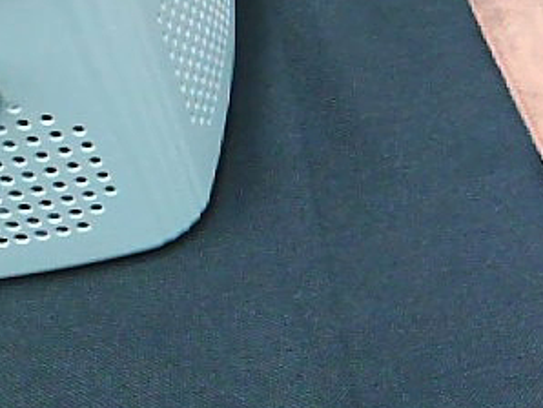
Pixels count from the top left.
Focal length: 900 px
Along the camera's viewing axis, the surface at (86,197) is 0.449 meters out.
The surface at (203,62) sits 0.489 meters from the camera.
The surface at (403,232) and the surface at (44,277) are 0.190 meters apart.
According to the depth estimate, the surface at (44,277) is 0.493 meters from the camera.
